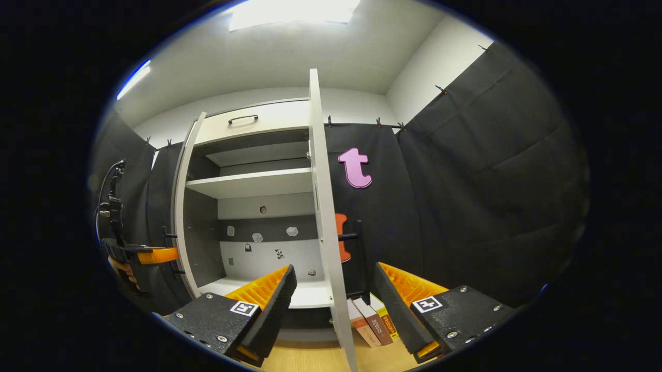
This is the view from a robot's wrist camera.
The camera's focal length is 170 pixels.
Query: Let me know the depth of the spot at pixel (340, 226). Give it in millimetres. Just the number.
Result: 630
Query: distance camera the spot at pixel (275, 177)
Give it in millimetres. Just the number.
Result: 350
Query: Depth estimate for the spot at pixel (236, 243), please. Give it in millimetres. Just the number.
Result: 469
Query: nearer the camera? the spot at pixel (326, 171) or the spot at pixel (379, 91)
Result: spot at pixel (326, 171)
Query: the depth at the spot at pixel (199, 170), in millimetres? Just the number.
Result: 357
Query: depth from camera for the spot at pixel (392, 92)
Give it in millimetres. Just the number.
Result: 1101
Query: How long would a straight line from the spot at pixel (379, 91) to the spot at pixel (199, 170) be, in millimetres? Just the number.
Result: 1483
